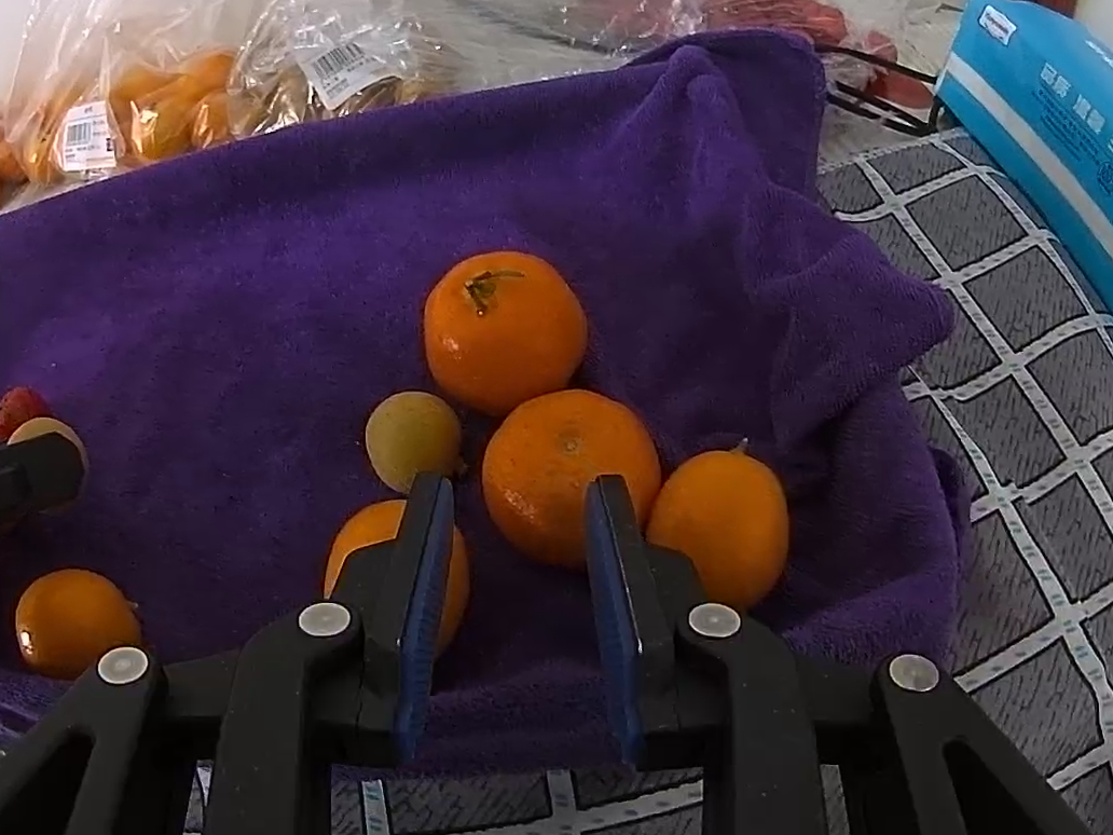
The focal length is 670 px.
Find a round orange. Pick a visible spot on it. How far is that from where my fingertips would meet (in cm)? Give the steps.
Where the fingertips would meet: pixel (523, 508), depth ≈ 12.9 cm
Round orange: pixel (557, 440), depth ≈ 14.1 cm
Forward = object depth − fingertip depth = 14.1 − 12.9 = 1.2 cm
Right of the fingertips ≈ 0.7 cm
Down from the fingertips ≈ -1.2 cm
Distance = √(forward² + right² + down²) = √(1.2² + 0.7² + (-1.2)²) = 1.8 cm
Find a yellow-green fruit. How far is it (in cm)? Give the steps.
Pixel: (412, 430)
Opposite edges: (367, 455), (458, 421)
Size in pixels = √((458 − 367)² + (455 − 421)²) = 97 px
Physical size ≈ 2.4 cm
Depth = focal length × physical size ÷ size in pixels = 670 × 2.4 ÷ 97 = 16.6 cm
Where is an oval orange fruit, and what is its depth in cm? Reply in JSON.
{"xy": [718, 514], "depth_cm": 12.5}
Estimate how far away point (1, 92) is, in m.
0.347
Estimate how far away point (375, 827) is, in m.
0.115
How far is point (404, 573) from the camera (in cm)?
8.8
